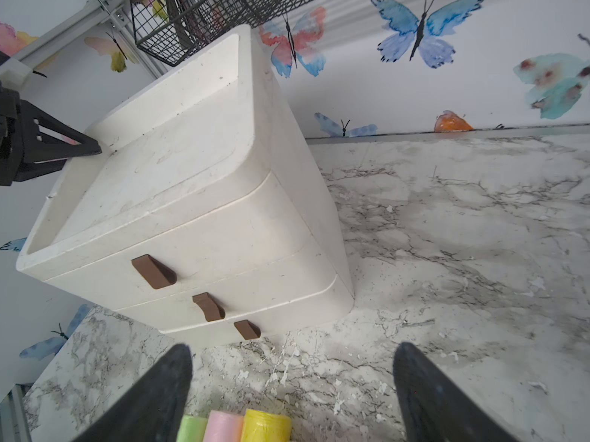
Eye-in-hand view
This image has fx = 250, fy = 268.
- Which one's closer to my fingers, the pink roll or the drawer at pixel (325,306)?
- the drawer
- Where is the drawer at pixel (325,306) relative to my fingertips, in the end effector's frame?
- 45 mm right, 137 mm down, 162 mm forward
